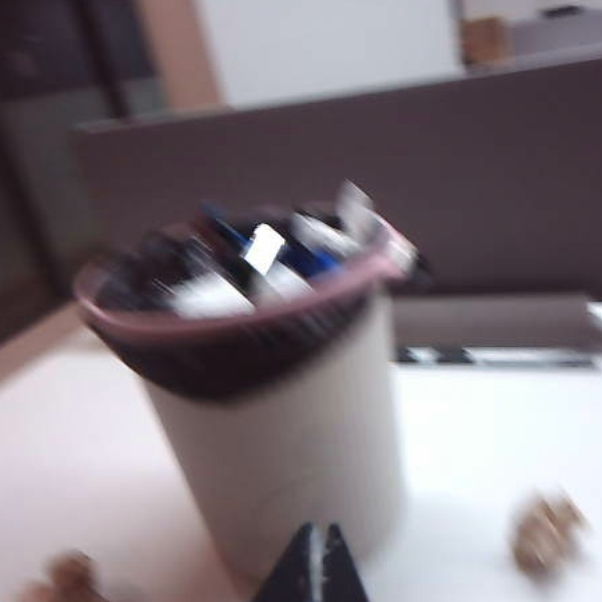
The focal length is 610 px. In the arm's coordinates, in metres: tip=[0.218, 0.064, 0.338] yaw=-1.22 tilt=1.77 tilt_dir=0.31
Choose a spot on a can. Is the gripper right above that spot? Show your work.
Can: at (274, 417)
Spot straight below the gripper: below the image
Error right in the image ~ -0.097 m
Error up in the image ~ 0.292 m
Image right, in the arm's axes = (cos(yaw), sin(yaw)) = (cos(-1.22), sin(-1.22)) = (0.344, -0.939)
Image up, in the arm's axes = (-sin(yaw), cos(yaw)) = (0.939, 0.344)
Move = error right * image right + error up * image up = -0.097 * (0.344, -0.939) + 0.292 * (0.939, 0.344) = (0.241, 0.192) m
Target = tip + move = (0.218, 0.064) + (0.241, 0.192) = (0.459, 0.256) m
Distance to move = sqrt(0.241**2 + 0.192**2) = 0.308 m
Lined up (within 0.02 m)? 0.308 >= 0.02, so no
